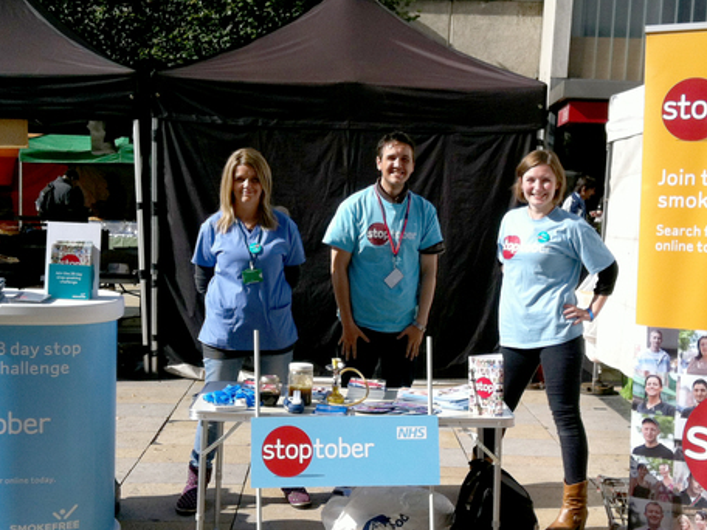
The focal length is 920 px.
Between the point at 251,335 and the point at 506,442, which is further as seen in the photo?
the point at 506,442

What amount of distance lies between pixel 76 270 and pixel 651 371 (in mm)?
2362

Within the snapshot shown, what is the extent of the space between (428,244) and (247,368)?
1512 millimetres

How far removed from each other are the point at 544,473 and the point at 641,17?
961 cm

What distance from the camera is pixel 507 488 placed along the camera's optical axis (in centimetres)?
365

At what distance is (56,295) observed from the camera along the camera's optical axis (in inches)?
147

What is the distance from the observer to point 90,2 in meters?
14.5

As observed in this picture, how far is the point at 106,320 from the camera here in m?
3.72

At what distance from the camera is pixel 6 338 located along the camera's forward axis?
11.5ft

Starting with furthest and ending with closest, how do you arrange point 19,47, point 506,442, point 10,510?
point 19,47 → point 506,442 → point 10,510

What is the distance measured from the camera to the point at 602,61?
43.3ft

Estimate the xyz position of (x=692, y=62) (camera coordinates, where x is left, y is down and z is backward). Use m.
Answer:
(-1.31, -0.78, -3.58)

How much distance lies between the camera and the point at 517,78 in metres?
7.54

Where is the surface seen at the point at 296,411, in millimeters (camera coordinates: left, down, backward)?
(212, 551, -3454)

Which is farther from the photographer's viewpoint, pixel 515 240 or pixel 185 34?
pixel 185 34

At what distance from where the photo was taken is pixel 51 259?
12.3 feet

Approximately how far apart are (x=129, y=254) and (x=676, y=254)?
20.8 feet

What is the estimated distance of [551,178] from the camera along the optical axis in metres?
4.08

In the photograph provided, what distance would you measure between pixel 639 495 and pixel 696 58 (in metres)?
1.75

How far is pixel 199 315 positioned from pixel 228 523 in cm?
336

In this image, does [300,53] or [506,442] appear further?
[300,53]

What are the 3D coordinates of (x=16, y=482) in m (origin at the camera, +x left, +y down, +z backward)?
(1.30, 0.84, -3.56)

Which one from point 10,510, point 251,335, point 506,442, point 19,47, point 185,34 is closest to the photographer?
point 10,510
